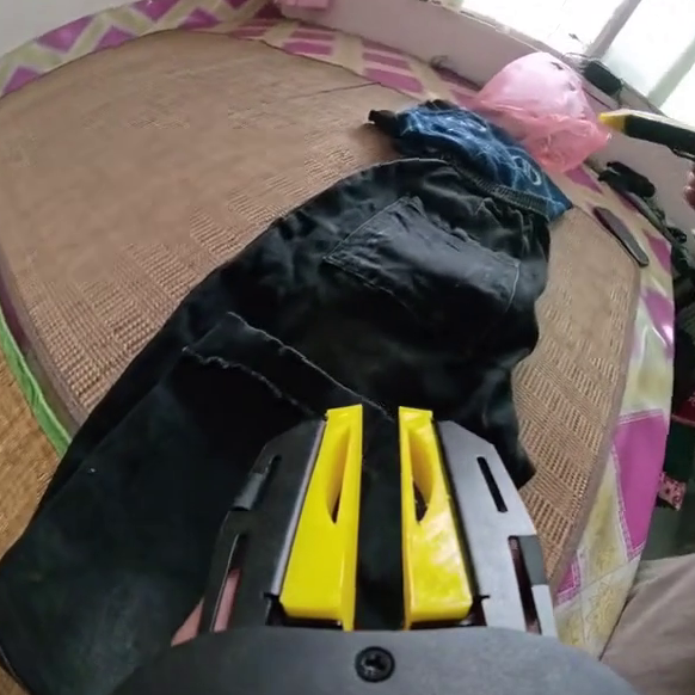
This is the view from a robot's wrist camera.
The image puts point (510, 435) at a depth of 25 cm.
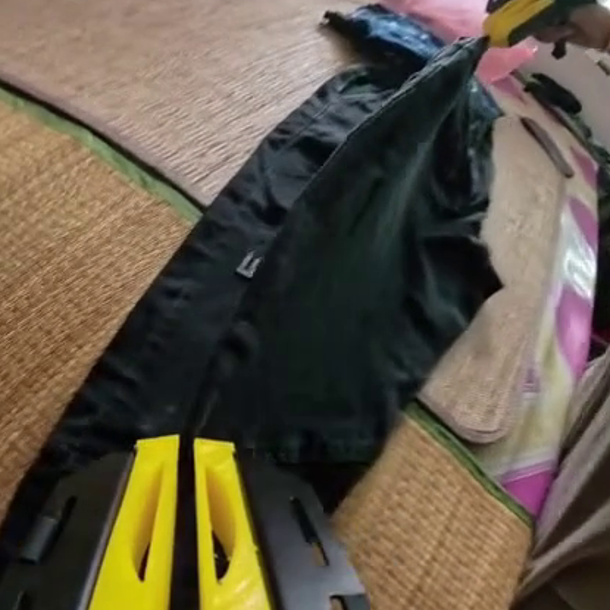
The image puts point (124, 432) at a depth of 25 cm.
